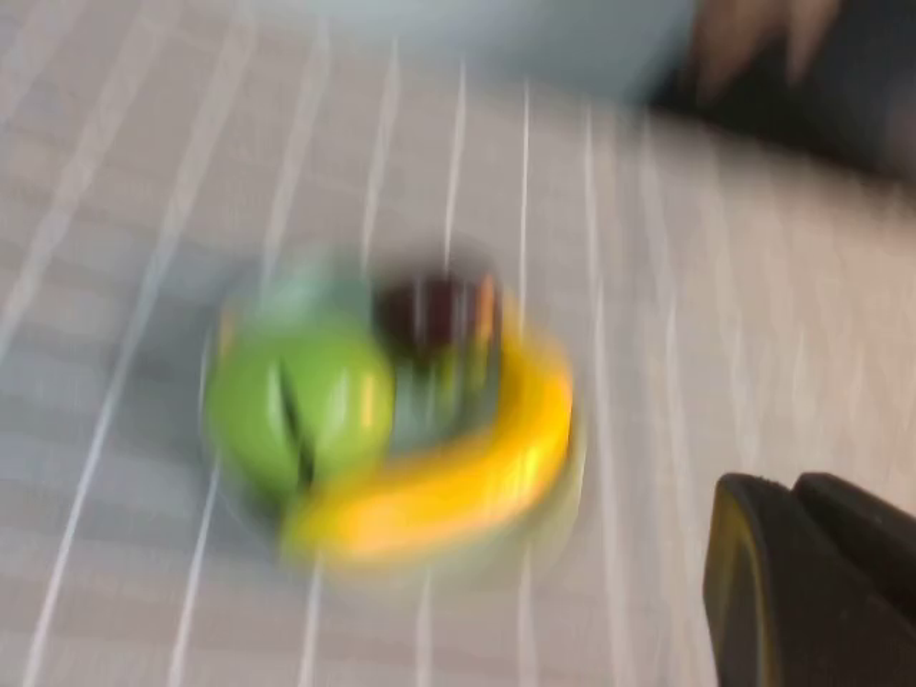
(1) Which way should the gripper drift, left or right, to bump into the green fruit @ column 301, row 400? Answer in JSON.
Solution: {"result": "left"}
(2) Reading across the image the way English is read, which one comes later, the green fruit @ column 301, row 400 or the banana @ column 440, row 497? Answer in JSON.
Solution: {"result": "the banana"}
